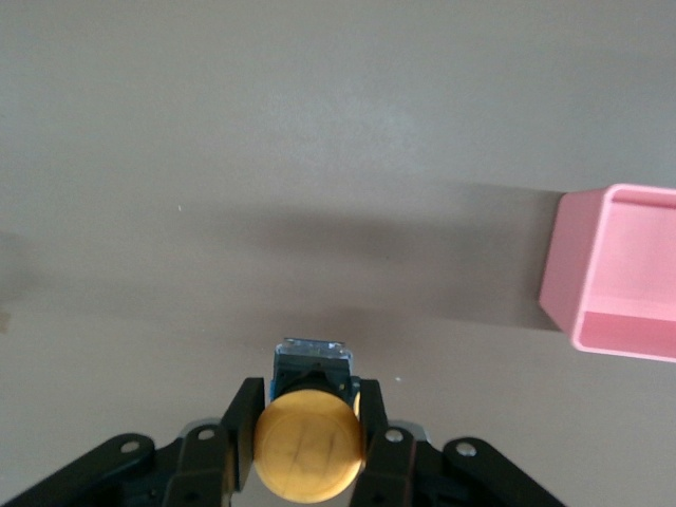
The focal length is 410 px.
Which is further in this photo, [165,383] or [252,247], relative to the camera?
[165,383]

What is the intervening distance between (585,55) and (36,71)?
41.6 cm

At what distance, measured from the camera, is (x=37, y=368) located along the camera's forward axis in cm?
35.8

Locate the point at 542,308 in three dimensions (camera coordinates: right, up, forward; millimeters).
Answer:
(166, -44, 335)

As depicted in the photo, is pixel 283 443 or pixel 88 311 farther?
pixel 88 311

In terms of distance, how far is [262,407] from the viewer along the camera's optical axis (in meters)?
0.159

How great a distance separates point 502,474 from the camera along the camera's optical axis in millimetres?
99

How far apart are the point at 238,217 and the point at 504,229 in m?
0.213

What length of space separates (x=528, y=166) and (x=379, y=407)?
0.831 ft

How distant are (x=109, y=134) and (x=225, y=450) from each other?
11.73 inches

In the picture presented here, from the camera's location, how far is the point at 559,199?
31.8 centimetres

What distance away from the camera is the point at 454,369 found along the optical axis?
346mm

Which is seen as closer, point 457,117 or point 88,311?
point 457,117

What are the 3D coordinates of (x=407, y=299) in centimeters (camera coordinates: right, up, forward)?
(5.5, -3.6, 33.7)

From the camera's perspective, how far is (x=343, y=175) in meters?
0.320

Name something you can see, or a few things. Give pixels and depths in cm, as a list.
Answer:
- yellow button [310,444]: 13.5 cm

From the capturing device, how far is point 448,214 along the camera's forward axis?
323 millimetres

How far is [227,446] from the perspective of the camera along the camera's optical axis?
0.369 feet
